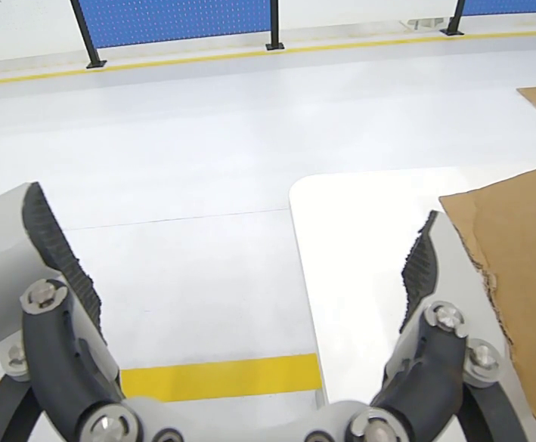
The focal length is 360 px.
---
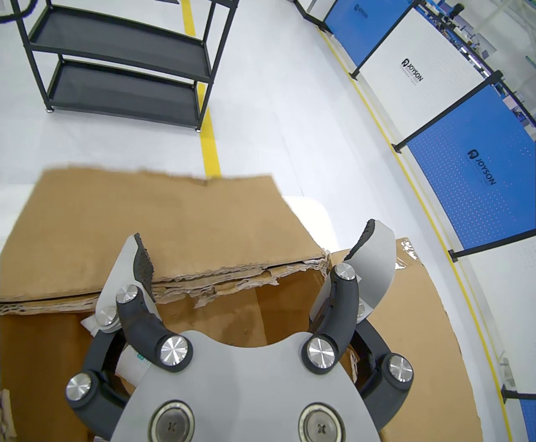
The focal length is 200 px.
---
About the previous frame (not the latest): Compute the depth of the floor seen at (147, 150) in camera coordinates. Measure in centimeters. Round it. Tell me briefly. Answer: 173 cm.
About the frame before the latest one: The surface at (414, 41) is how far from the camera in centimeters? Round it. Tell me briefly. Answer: About 257 cm.
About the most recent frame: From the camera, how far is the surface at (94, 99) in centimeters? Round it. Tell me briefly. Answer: Its depth is about 104 cm.
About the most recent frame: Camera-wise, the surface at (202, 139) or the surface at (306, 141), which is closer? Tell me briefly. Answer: Should be the surface at (202, 139).
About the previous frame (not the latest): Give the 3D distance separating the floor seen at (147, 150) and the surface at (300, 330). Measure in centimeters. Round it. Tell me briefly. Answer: Approximately 114 cm.
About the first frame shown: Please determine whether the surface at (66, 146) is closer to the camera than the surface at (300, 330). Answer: nope
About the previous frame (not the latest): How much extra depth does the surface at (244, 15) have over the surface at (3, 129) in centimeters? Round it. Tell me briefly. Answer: Around 56 cm, I think.
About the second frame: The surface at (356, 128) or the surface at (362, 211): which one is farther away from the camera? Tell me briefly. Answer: The surface at (356, 128) is more distant.
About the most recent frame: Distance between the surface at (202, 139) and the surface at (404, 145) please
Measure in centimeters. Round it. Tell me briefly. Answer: About 237 cm, straight-line.
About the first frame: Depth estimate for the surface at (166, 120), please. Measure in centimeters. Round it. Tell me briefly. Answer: Estimated at 191 cm.
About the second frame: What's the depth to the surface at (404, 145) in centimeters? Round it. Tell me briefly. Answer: Its depth is about 227 cm.
